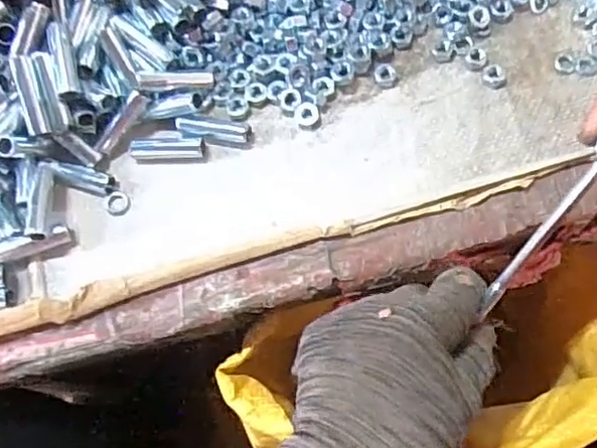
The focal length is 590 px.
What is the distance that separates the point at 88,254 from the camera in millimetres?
348

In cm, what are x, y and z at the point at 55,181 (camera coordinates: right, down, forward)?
(-13.7, -2.4, 35.1)

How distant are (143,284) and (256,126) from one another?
0.112 metres

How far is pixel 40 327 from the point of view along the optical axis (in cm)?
33.8

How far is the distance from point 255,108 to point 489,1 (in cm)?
16.2

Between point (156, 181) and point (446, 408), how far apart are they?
210 millimetres

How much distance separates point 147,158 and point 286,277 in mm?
109

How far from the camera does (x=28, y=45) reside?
0.336m

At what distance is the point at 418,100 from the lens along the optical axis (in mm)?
350

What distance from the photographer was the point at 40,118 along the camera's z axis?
0.339 m

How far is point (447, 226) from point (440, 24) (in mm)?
130

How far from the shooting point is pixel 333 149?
350mm

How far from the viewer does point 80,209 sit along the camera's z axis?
353 mm

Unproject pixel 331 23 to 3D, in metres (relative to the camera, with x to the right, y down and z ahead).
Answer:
(0.021, -0.123, 0.358)

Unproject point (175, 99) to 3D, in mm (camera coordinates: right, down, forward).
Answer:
(-73, -75, 361)

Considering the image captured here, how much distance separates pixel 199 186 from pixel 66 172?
0.075 m

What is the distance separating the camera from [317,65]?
0.354 meters

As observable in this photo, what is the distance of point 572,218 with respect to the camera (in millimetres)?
326
